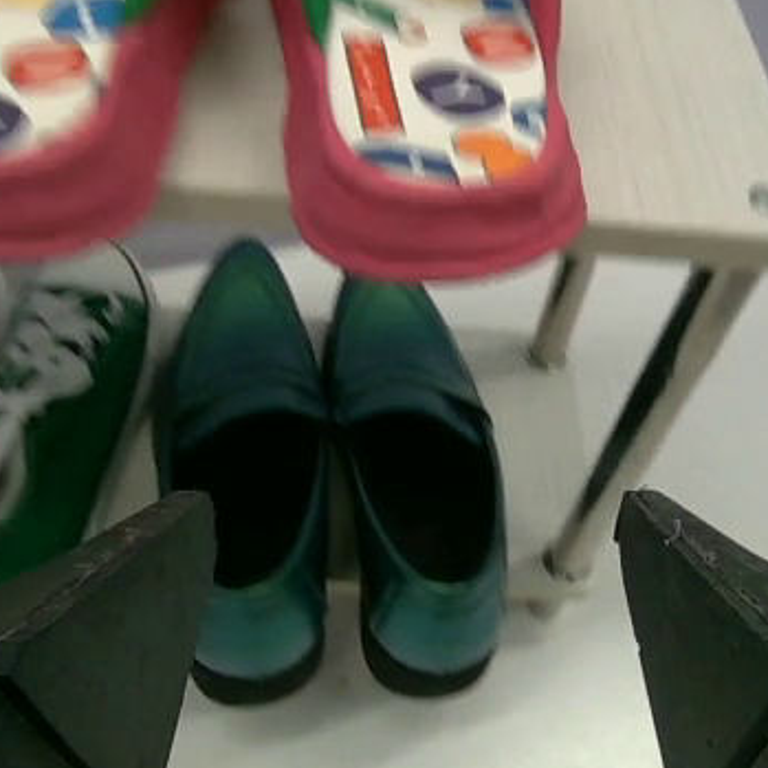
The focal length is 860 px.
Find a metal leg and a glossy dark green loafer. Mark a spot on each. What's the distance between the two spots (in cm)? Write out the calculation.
Metal leg: at (698, 324), depth ≈ 33.2 cm
Glossy dark green loafer: at (410, 417), depth ≈ 46.3 cm
Gap across the image ≈ 12.3 cm
Depth gap = 46.3 - 33.2 = 13.1 cm
Total distance = √(gap across the image² + depth gap²) = √(12.3² + 13.1²) = 18.0 cm
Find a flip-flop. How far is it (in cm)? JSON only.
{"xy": [18, 56], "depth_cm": 22.3}
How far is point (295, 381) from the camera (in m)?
0.472
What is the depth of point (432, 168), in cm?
21.7
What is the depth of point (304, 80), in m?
0.245
